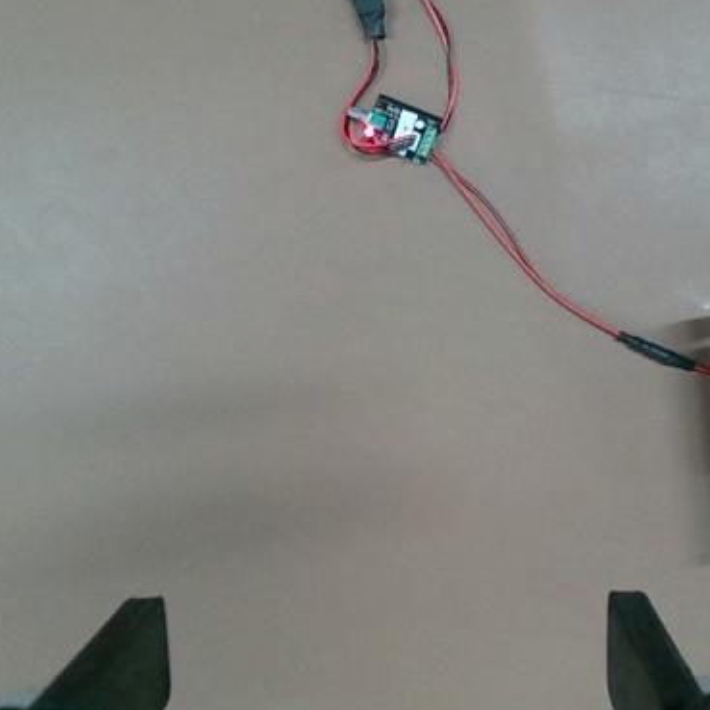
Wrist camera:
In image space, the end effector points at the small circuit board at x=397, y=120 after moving up.
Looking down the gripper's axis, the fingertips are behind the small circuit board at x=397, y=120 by 37.7 cm.
